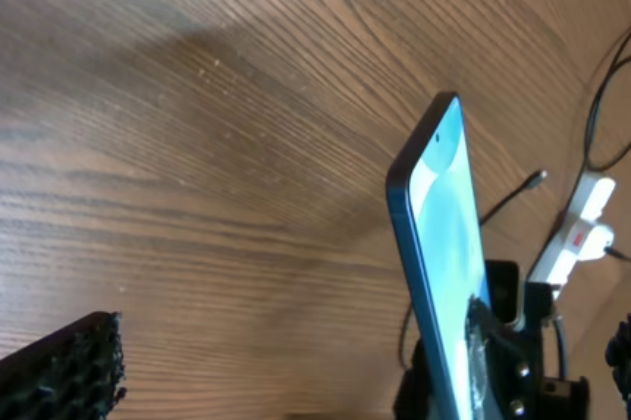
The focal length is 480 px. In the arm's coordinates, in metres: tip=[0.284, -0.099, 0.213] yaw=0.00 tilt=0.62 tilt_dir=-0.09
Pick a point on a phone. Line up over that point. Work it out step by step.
Phone: pixel (432, 197)
Spot straight below the gripper: (113, 65)
Offset right in the image ≈ 0.067 m
Offset up in the image ≈ -0.014 m
Image right, in the arm's axes = (cos(yaw), sin(yaw)) = (cos(0.00), sin(0.00)) = (1.000, 0.000)
Image up, in the arm's axes = (-sin(yaw), cos(yaw)) = (0.000, 1.000)
Move = offset right * image right + offset up * image up = 0.067 * (1.000, 0.000) + (-0.014) * (0.000, 1.000) = (0.067, -0.014) m
Target = tip + move = (0.284, -0.099) + (0.067, -0.014) = (0.351, -0.113) m
Length of the move = sqrt(0.067^2 + (-0.014)^2) = 0.068 m
Lined up to begin with (within 0.02 m)? 0.068 >= 0.02, so no
